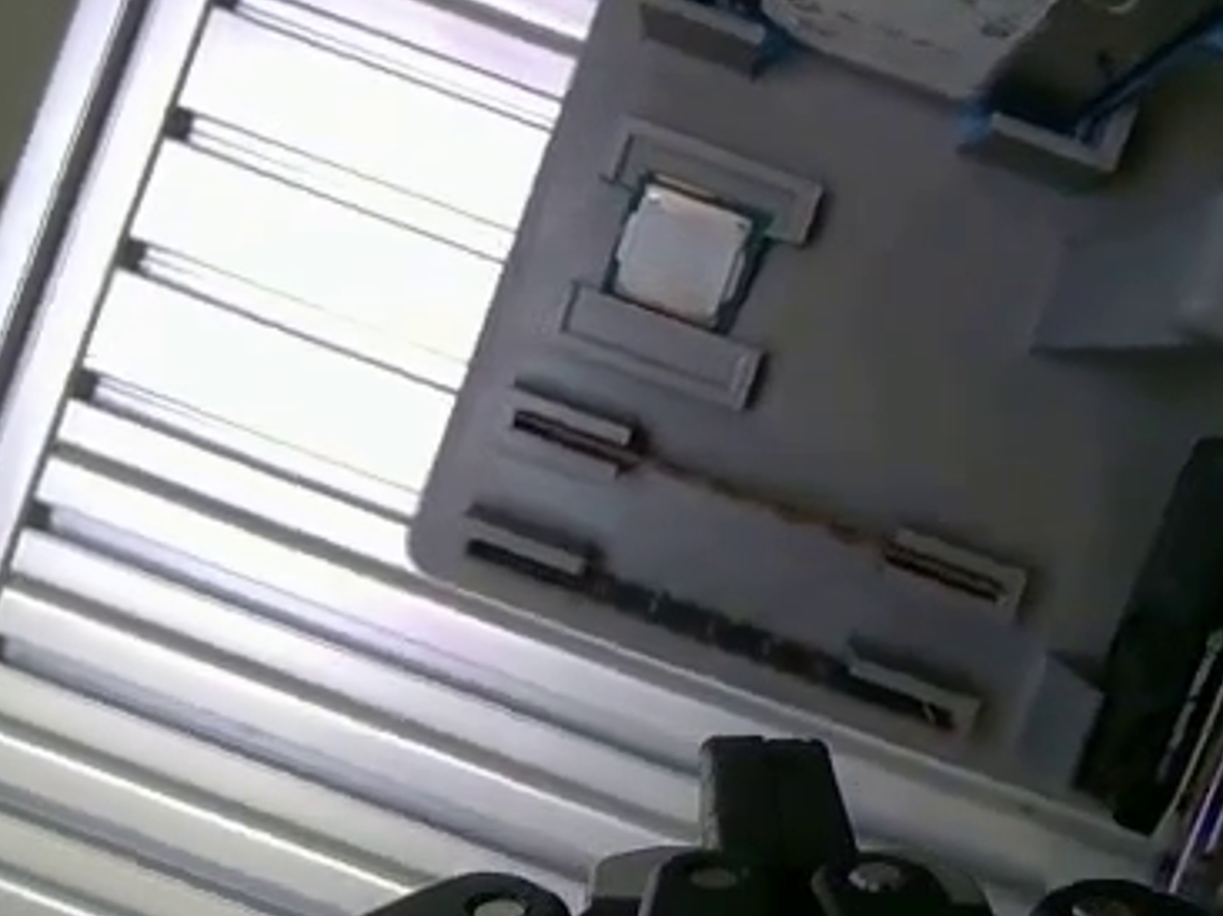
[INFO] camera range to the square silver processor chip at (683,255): 35.3 cm
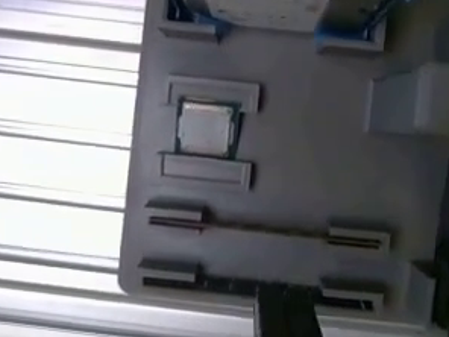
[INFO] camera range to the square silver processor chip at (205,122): 35.5 cm
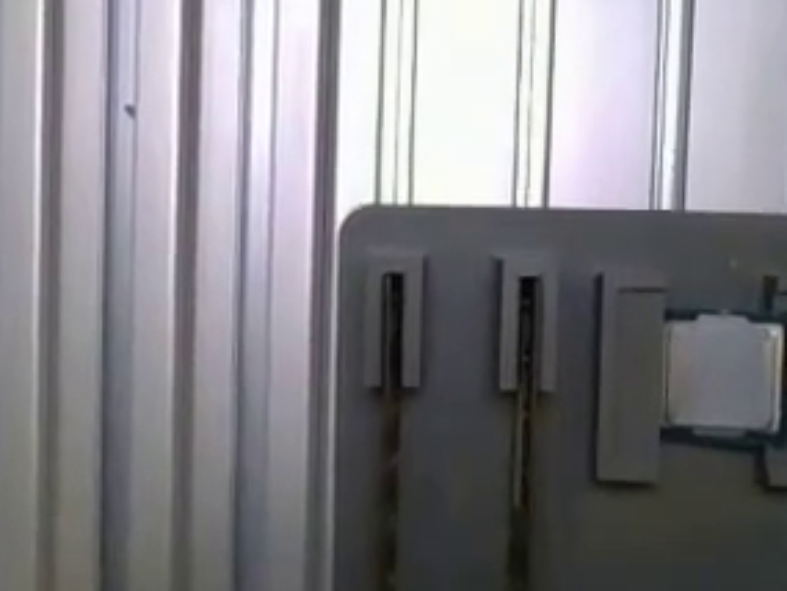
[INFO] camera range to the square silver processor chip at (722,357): 29.7 cm
